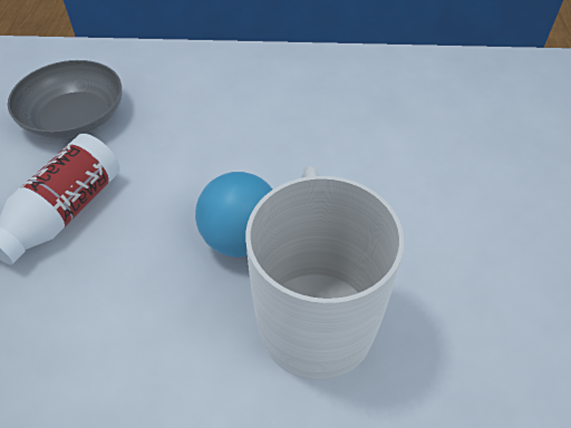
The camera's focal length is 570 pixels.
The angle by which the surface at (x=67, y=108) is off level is 0 degrees.
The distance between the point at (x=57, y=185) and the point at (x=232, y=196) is 6 inches.
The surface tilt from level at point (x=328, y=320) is 90 degrees.
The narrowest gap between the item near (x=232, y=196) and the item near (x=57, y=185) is 4 inches.
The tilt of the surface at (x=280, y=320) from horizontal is 89 degrees.
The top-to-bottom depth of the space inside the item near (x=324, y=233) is 4 inches.
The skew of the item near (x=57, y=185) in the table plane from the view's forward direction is 29 degrees.
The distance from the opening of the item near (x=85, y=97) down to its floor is 1 inch.
